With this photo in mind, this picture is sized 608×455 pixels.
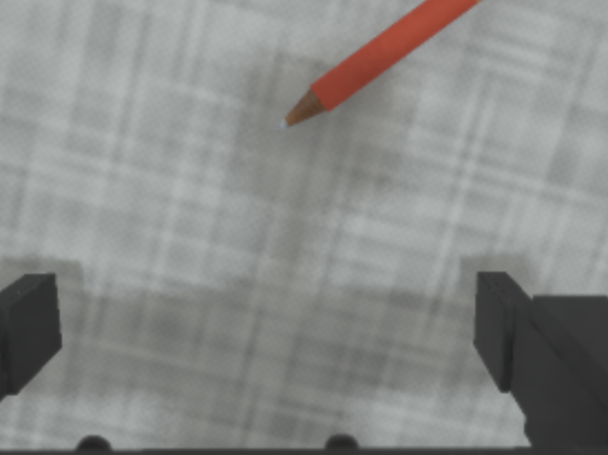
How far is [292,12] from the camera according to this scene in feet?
0.465

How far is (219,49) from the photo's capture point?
0.144 meters

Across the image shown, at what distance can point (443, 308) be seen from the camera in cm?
16.5

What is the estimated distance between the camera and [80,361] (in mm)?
169

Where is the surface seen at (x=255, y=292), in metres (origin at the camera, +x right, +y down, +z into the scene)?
(-0.014, 0.019, 0.164)

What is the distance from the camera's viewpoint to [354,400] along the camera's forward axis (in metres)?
0.173

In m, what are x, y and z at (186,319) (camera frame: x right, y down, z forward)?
(-0.035, 0.027, 0.166)

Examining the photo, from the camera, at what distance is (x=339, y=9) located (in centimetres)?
14.1

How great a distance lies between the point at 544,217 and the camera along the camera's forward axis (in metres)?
0.158

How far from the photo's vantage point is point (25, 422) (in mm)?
175

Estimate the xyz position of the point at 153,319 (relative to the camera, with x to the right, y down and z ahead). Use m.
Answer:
(-0.045, 0.027, 0.166)

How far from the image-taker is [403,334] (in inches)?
6.59
